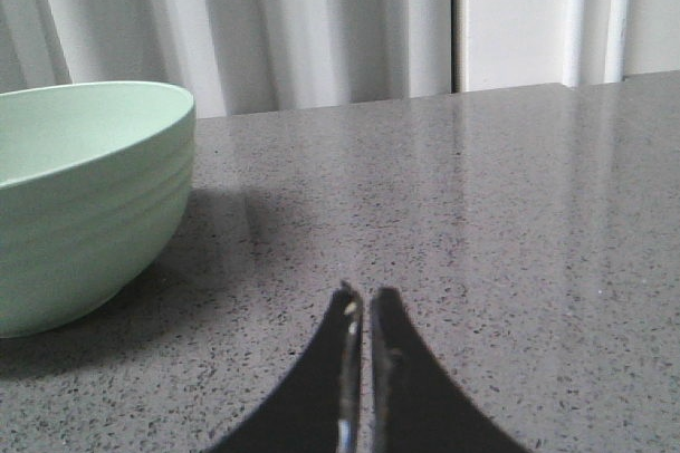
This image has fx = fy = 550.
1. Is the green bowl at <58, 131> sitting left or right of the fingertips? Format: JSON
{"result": "left"}
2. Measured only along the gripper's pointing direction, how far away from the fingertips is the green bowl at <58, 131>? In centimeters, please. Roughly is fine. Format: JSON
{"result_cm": 26}
